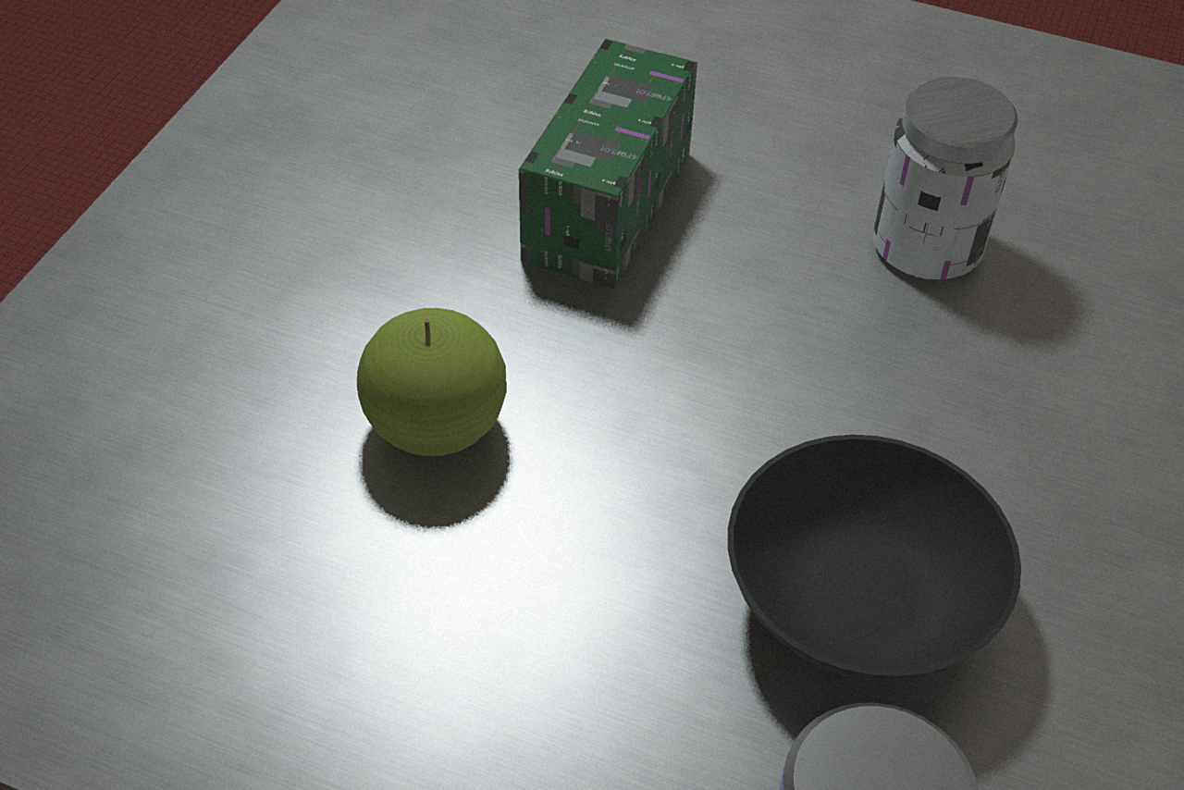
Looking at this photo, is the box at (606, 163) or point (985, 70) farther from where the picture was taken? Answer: point (985, 70)
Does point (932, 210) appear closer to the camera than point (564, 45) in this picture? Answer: yes
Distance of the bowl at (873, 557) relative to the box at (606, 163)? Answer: about 10.6 in
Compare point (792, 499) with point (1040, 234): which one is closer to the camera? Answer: point (792, 499)
